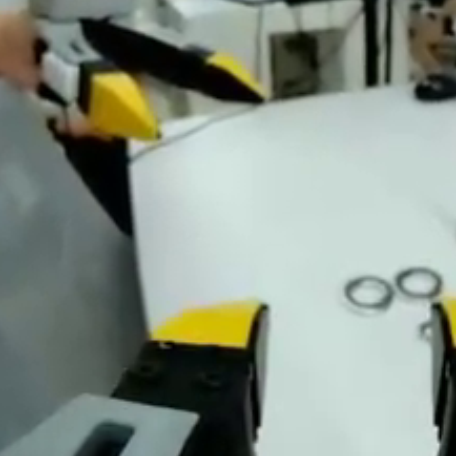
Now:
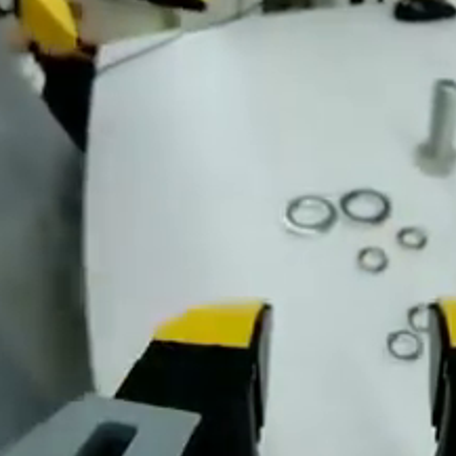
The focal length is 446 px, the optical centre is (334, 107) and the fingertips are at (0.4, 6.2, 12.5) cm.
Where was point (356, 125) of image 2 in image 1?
[397, 206]
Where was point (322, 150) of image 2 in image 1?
[364, 229]
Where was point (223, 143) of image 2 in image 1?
[271, 229]
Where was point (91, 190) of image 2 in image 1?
[146, 275]
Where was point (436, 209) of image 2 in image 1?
out of view
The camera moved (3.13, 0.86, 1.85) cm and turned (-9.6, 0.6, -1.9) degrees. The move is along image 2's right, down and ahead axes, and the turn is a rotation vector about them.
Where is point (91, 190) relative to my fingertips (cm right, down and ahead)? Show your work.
Same point in image 1: (146, 275)
Lens distortion: too large to triangulate
Depth by eye ≈ 28.6 cm
Right of the camera ≈ -17.7 cm
Down from the camera ≈ 6.0 cm
Offset = (right, down, depth) − fingertips = (-17.7, 6.0, 28.6) − (0.4, 6.2, 12.5) = (-18.1, -0.2, 16.1) cm
Between the fingers? no
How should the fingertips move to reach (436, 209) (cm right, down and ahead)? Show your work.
Same point in image 1: out of view, so can't triangulate
Depth by eye ≈ 28.1 cm
Right of the camera ≈ 6.7 cm
Down from the camera ≈ 6.6 cm
Offset = (right, down, depth) − fingertips = (6.7, 6.6, 28.1) − (0.4, 6.2, 12.5) = (6.3, 0.4, 15.6) cm
Between the fingers? no
